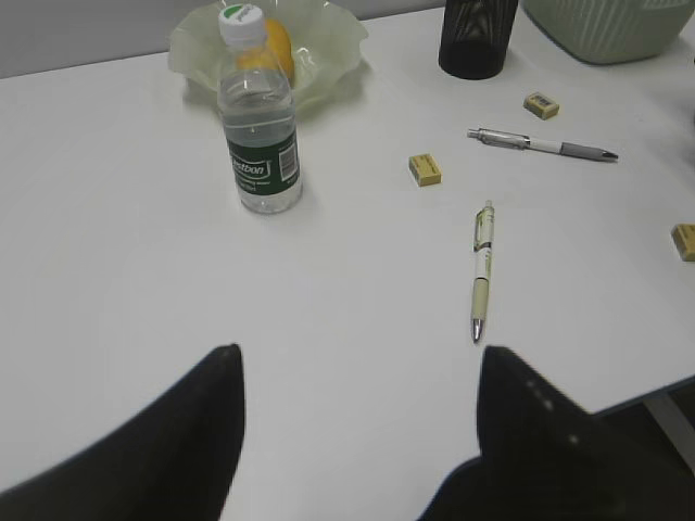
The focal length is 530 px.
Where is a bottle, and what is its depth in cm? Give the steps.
Position in the image: (254, 97)
Edges: (222, 116), (292, 100)
Apparent span = √((292 - 222)² + (116 - 100)²) = 72 px
Real span ≈ 5.6 cm
Depth = focal length · real span / apparent span = 530 · 5.6 / 72 = 41.2 cm
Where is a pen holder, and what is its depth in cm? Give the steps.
Position in the image: (476, 27)
Edges: (442, 33), (507, 41)
Apparent span = √((507 - 442)² + (41 - 33)²) = 65 px
Real span ≈ 7.2 cm
Depth = focal length · real span / apparent span = 530 · 7.2 / 65 = 58.7 cm
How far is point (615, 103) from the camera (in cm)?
58.9
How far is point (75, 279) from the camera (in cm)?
43.0
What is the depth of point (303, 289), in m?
0.423
